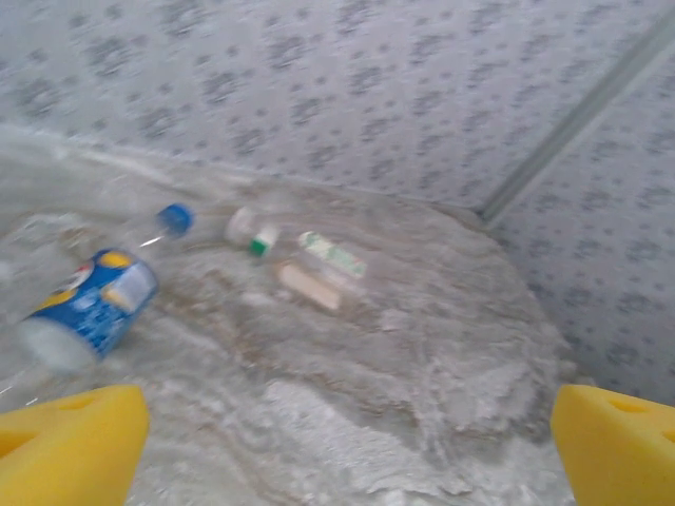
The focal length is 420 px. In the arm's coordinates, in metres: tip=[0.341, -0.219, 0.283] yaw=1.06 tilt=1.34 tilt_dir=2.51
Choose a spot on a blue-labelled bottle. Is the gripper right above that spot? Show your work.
Blue-labelled bottle: at (94, 304)
Going straight down, the gripper lands: below the image
Gap right in the image ~ -0.097 m
Gap up in the image ~ 0.145 m
Image right, in the arm's axes = (cos(yaw), sin(yaw)) = (cos(1.06), sin(1.06)) = (0.489, 0.872)
Image up, in the arm's axes = (-sin(yaw), cos(yaw)) = (-0.872, 0.489)
Move = gap right * image right + gap up * image up = -0.097 * (0.489, 0.872) + 0.145 * (-0.872, 0.489) = (-0.174, -0.014) m
Goal = tip + move = (0.341, -0.219) + (-0.174, -0.014) = (0.167, -0.233) m
Length of the move = sqrt((-0.174)**2 + (-0.014)**2) = 0.175 m
Lined up (within 0.02 m)? 0.175 >= 0.02, so no
